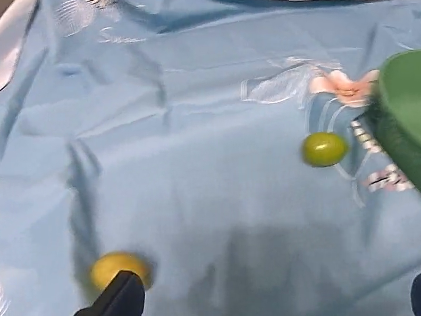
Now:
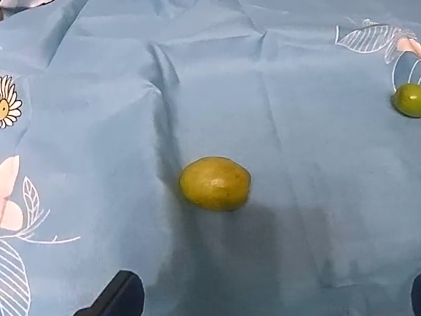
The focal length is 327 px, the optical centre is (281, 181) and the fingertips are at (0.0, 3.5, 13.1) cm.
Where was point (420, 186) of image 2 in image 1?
[330, 245]
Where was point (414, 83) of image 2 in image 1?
[324, 129]
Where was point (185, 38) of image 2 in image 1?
[101, 126]
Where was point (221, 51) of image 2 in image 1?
[133, 133]
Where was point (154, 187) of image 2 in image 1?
[71, 285]
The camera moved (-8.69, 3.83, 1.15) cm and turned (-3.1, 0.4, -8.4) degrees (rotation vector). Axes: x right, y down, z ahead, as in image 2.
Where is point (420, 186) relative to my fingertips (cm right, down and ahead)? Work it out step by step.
Match in image 1: (330, 245)
Lens distortion: too large to triangulate
Depth by eye ≈ 25.1 cm
Right of the camera ≈ 11.4 cm
Down from the camera ≈ 0.4 cm
From the fingertips = (right, down, depth) - fingertips = (11.4, 0.4, 25.1) - (0.0, 3.5, 13.1) = (11.4, -3.1, 12.0) cm
Between the fingers? no
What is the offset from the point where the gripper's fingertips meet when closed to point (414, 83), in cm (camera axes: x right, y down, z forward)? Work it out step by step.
Match in image 1: (324, 129)
Lens distortion: too large to triangulate
Depth by eye ≈ 29.4 cm
Right of the camera ≈ 13.2 cm
Down from the camera ≈ -9.8 cm
From the fingertips = (right, down, depth) - fingertips = (13.2, -9.8, 29.4) - (0.0, 3.5, 13.1) = (13.2, -13.3, 16.3) cm
Between the fingers? no
